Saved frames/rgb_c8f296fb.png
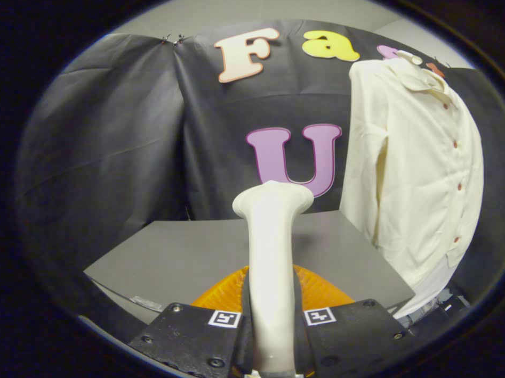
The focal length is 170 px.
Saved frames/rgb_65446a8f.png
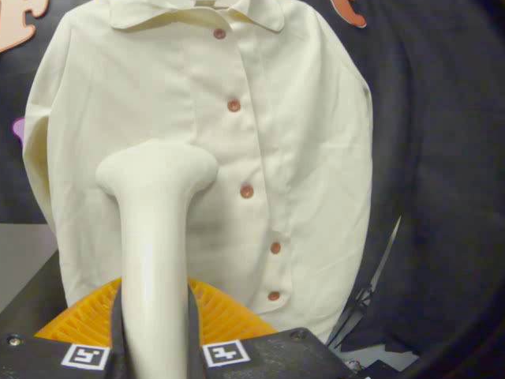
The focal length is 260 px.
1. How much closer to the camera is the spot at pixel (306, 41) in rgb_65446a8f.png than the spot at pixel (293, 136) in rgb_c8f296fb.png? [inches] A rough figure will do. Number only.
10
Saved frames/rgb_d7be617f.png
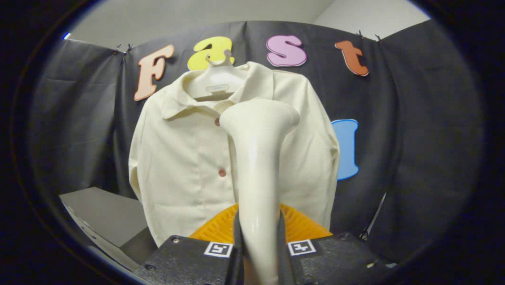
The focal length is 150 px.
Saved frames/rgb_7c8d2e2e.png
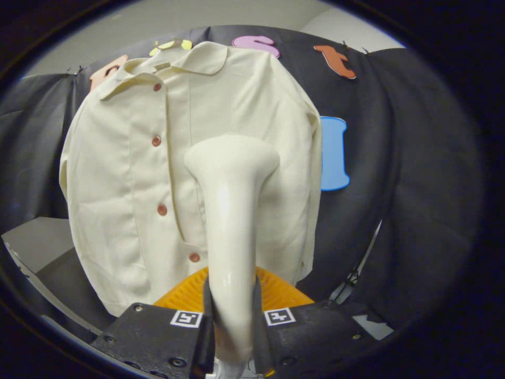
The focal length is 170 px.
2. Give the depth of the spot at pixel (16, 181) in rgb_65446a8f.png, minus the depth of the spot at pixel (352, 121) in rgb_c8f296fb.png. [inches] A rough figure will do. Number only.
8
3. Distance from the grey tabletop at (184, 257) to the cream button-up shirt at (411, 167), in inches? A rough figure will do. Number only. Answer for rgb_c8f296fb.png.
15
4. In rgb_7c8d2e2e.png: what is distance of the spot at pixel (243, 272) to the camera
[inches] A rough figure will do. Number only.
4
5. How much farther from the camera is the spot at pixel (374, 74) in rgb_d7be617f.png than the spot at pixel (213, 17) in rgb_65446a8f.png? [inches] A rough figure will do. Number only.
12
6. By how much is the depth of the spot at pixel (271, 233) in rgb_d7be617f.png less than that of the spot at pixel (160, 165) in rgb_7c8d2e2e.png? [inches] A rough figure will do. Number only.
3
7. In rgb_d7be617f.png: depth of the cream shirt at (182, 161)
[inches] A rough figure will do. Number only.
10
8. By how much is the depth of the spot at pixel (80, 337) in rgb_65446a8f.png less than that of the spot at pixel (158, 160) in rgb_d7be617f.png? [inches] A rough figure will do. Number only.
8
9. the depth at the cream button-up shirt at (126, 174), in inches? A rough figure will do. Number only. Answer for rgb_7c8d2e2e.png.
7
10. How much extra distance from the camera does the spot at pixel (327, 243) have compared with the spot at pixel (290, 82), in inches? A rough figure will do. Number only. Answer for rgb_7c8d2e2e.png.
15
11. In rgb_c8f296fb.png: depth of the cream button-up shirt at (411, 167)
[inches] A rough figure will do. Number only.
7
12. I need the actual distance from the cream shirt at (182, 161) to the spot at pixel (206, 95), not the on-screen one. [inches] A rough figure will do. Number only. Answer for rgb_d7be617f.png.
6
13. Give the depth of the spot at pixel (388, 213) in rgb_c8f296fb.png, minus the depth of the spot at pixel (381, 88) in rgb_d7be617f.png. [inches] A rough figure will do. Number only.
-12
